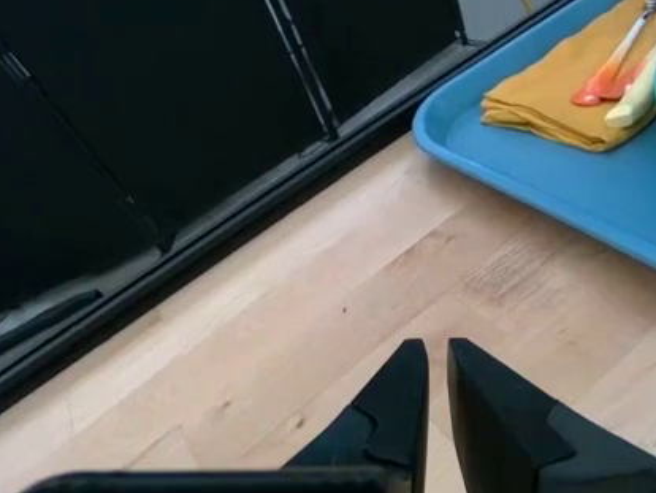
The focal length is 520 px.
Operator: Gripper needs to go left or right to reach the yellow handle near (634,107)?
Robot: right
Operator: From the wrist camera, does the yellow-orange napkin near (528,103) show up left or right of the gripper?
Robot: right
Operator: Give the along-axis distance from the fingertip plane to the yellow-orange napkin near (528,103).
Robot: around 11.4 in
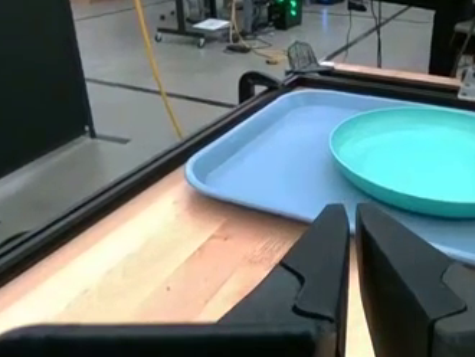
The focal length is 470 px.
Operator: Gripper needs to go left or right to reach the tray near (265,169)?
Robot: left
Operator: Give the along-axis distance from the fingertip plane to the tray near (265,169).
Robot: around 16.1 in
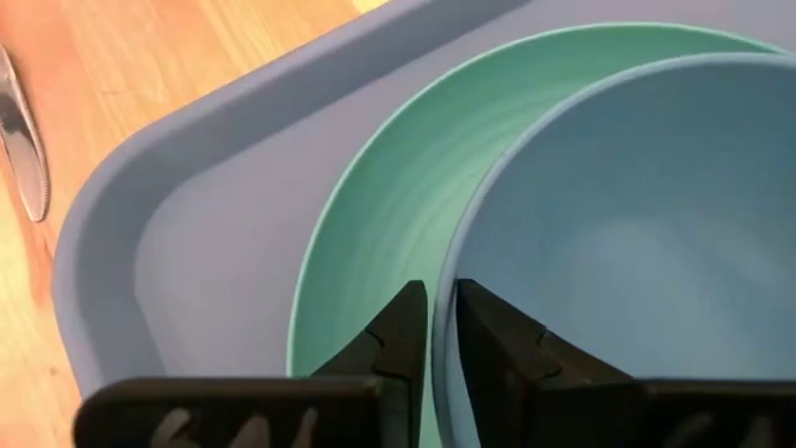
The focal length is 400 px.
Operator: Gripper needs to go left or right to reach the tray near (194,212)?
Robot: left
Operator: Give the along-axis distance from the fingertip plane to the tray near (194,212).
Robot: around 3.0 in
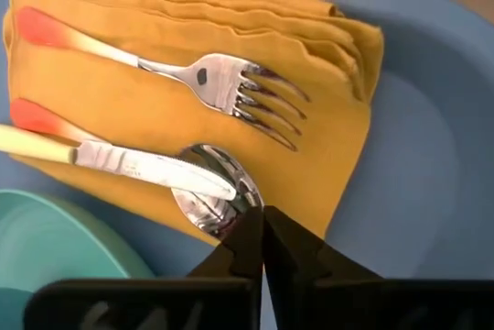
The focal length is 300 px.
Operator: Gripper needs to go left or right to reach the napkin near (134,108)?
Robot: left
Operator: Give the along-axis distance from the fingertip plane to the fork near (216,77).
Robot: around 1.5 in
